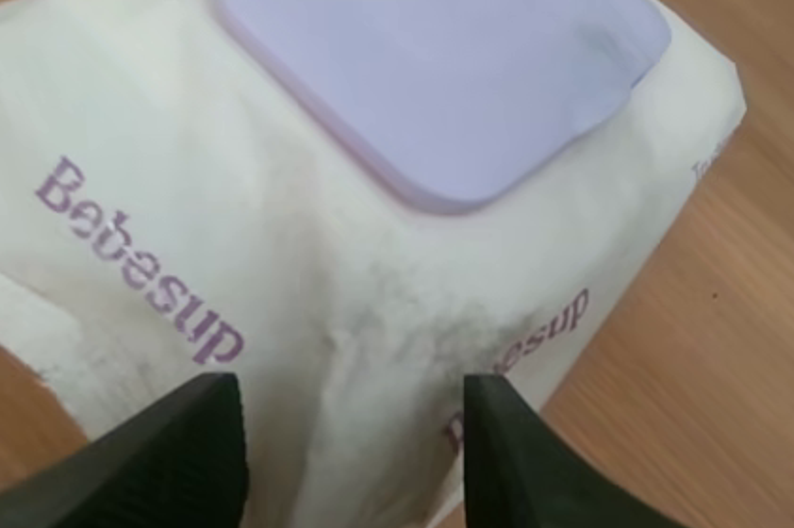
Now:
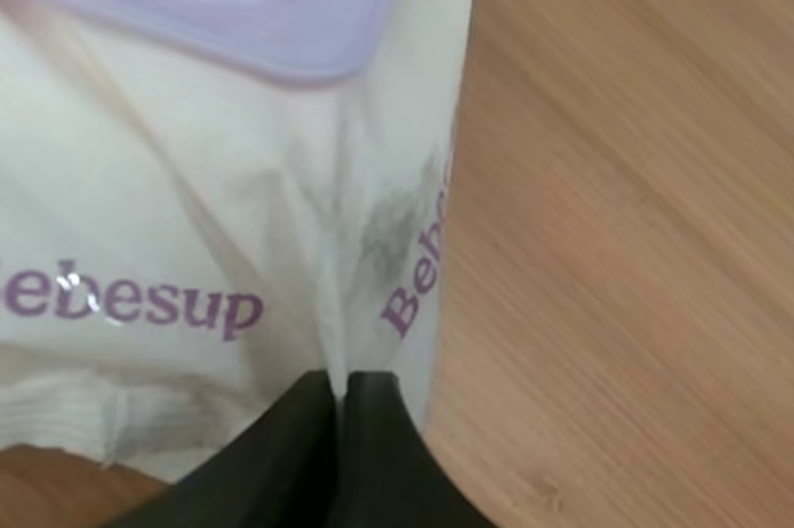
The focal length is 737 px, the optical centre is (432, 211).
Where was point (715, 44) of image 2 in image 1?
[783, 129]
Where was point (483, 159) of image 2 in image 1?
hidden
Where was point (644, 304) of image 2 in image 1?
[715, 393]
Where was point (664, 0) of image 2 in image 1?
hidden
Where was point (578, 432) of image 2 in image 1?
out of view
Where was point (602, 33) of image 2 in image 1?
hidden
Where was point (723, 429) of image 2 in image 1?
out of view
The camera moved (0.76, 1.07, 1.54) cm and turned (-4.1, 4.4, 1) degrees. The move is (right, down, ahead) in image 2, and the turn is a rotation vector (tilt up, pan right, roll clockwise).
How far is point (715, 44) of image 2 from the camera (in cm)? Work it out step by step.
Same point in image 1: (783, 129)
Lens distortion: small
Corrected for the turn = (783, 129) rotated by (4.1, -4.4, -1) degrees = (717, 73)
Shift in y = 73 - 44 = 29 px
Pixels from centre = 73 - 211 = -138 px
Depth = (focal length · move down - pixels from centre · move ahead) / shift = (737 · 1.07 - (-138) · 1.54) / 29 = (788.59 - (-212.52)) / 29 = 1001.11 / 29 = 34.5 cm
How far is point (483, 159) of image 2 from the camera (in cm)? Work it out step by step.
Same point in image 1: hidden, so can't triangulate
Estimated depth ≈ 23.1 cm
